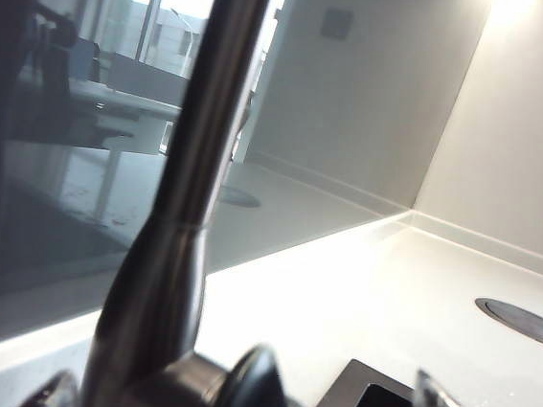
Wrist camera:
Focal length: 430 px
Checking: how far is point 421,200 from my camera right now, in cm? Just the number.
122.2
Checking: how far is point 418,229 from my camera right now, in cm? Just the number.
123.3
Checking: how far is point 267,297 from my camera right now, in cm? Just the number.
49.0
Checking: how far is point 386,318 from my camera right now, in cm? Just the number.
53.5
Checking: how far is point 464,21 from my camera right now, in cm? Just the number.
95.5
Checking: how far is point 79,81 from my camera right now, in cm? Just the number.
22.2
